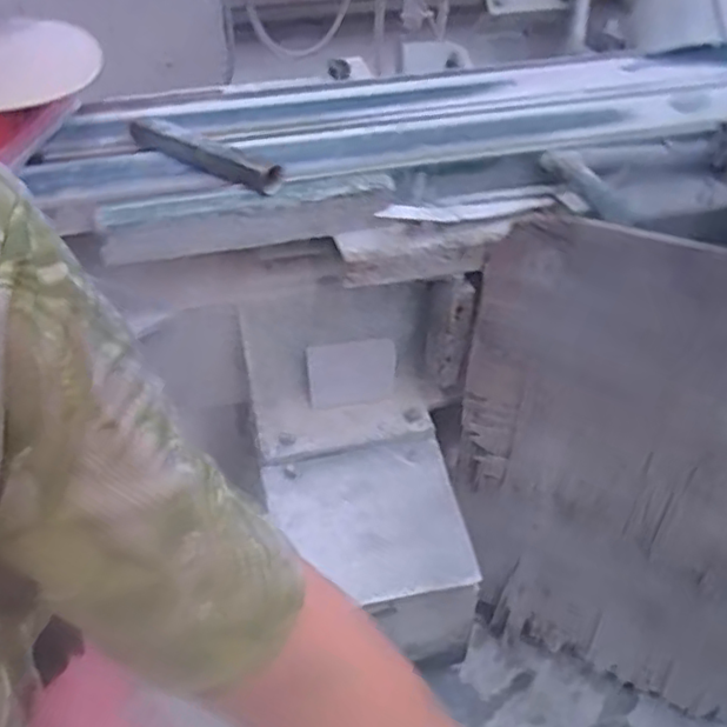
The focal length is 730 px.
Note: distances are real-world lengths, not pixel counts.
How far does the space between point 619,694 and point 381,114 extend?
3.255ft

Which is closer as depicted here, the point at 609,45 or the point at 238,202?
the point at 238,202

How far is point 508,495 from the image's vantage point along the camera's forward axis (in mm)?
1136

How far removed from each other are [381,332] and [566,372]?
269 mm

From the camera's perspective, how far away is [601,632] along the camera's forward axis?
116.8cm

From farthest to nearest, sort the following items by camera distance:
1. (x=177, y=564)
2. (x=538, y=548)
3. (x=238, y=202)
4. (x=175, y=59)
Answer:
(x=175, y=59), (x=538, y=548), (x=238, y=202), (x=177, y=564)

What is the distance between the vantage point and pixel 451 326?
3.384 feet

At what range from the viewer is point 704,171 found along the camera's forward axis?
1.035 metres

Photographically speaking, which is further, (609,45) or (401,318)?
(609,45)

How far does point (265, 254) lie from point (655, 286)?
503 mm

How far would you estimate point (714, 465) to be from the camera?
939mm

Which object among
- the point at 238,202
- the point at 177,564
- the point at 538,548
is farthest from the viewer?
the point at 538,548

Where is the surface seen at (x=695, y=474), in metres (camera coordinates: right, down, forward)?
(0.433, 0.145, 0.959)

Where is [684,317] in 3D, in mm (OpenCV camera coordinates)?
(370, -54, 848)

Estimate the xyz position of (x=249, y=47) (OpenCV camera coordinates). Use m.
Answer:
(-0.359, -1.000, 2.298)

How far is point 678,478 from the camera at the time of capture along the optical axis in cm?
97.5

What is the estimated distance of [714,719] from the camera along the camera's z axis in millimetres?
1143

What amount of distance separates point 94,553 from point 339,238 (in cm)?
74.7

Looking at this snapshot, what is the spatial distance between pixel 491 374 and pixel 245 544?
80.2cm

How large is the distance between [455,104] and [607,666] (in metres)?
0.925

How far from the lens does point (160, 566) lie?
230 mm

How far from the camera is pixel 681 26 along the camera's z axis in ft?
4.266

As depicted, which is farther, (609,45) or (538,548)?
(609,45)
